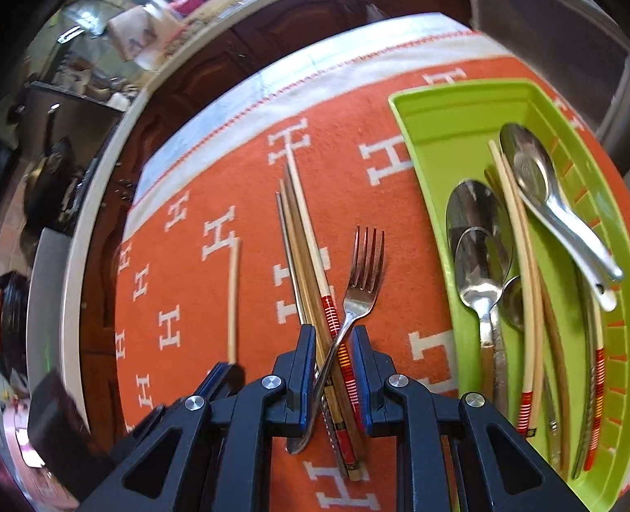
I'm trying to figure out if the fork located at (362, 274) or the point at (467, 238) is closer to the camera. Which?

The point at (467, 238)

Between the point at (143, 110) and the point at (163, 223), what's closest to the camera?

The point at (163, 223)

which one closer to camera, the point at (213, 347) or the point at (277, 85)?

The point at (213, 347)

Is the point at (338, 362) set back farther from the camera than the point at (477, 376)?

Yes

